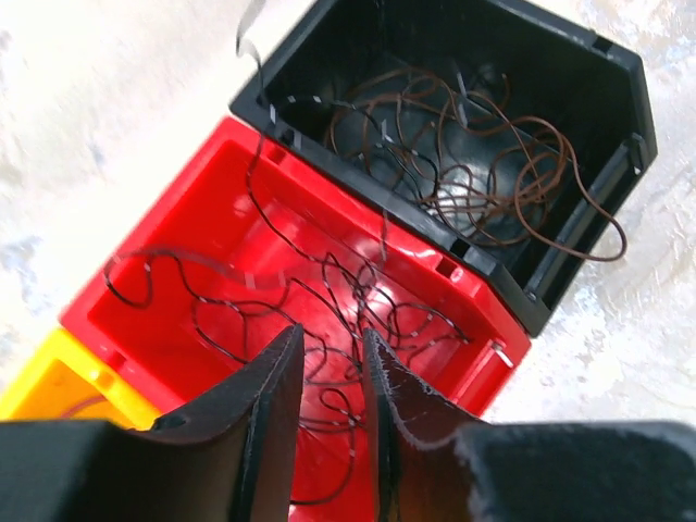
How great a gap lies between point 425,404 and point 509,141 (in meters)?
0.212

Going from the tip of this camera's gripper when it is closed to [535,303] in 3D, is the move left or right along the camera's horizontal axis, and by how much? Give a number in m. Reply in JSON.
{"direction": "right", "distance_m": 0.092}

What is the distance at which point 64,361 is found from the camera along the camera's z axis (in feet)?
0.591

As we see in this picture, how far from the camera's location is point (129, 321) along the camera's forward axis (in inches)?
7.85

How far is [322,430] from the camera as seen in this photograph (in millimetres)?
235

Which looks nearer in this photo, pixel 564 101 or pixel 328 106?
pixel 564 101

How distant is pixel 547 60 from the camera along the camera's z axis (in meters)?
0.200

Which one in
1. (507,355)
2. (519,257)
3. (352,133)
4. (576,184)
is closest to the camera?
(507,355)

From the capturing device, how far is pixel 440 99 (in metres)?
0.257

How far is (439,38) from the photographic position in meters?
0.230

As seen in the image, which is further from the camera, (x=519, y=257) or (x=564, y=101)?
(x=519, y=257)

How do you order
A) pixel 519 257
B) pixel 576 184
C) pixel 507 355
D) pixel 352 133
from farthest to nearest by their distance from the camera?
pixel 352 133
pixel 519 257
pixel 576 184
pixel 507 355

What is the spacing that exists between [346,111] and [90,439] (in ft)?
0.854

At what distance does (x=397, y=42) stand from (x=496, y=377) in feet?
0.653

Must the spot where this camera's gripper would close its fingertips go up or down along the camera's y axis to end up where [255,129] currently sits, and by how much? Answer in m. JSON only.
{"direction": "up", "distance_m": 0.086}

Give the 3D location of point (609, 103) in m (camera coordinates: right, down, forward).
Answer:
(0.121, -0.076, 0.199)

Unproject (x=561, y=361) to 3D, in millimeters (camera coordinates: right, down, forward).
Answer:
(115, 54, 234)

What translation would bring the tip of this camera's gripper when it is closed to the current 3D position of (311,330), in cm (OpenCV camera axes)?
(-1.7, 1.4, 9.9)

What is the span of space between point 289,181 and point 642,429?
170 mm

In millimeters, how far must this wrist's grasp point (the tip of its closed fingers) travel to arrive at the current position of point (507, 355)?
95

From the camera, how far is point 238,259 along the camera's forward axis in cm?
25.5

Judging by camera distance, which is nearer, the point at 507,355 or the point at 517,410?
the point at 507,355

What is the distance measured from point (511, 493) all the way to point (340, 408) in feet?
0.715

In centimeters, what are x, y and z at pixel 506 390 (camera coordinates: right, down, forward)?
(8.4, 7.0, 23.4)

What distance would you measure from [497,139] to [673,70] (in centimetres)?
12.0

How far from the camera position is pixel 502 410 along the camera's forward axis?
23.2 cm

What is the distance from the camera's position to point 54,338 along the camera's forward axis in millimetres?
182
